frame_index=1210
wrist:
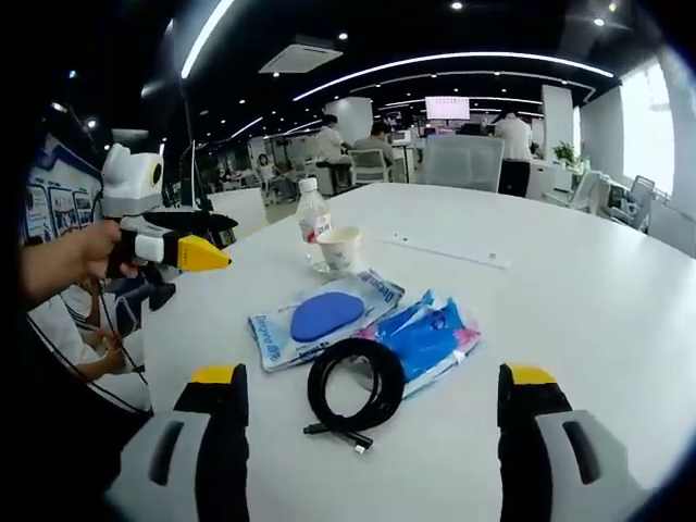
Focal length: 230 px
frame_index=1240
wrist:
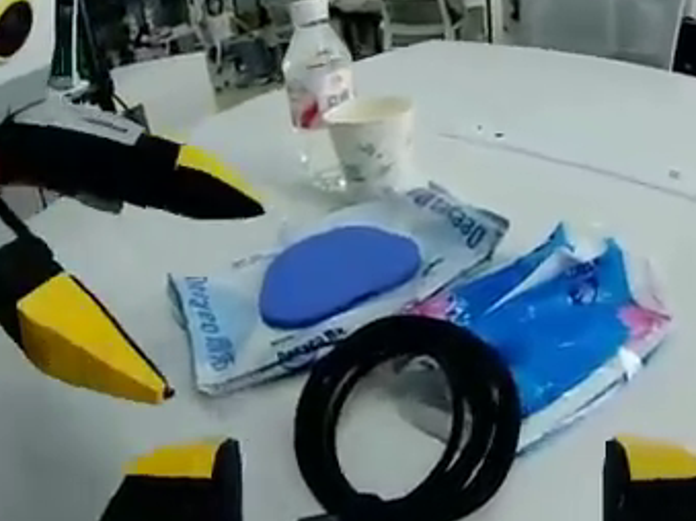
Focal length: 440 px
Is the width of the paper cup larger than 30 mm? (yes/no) Yes.
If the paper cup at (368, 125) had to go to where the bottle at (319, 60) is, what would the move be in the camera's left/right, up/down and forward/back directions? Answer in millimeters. left 47, then up 69, then forward 22
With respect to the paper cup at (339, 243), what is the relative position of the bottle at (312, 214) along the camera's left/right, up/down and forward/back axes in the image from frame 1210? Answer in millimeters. left 54, then up 57, then forward 29
